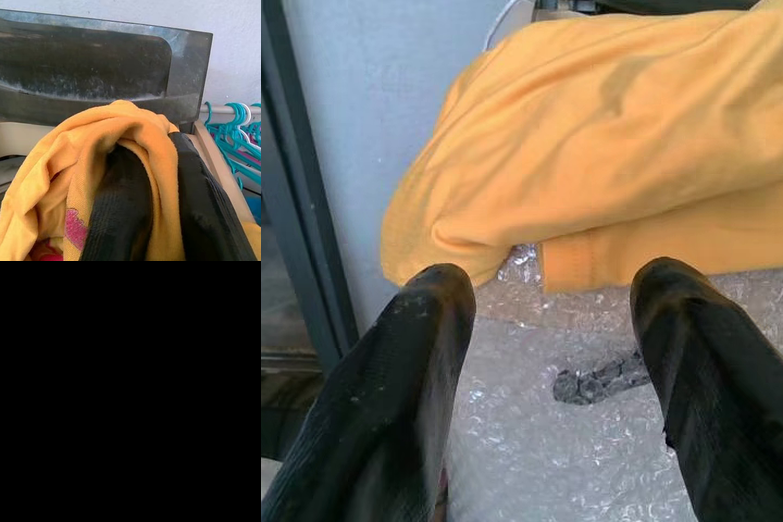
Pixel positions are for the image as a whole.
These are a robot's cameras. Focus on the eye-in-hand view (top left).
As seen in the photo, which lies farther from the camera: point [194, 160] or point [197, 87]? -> That would be point [197, 87].
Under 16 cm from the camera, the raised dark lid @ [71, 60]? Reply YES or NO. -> NO.
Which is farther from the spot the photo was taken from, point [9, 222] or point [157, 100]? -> Point [157, 100] sits farther back.
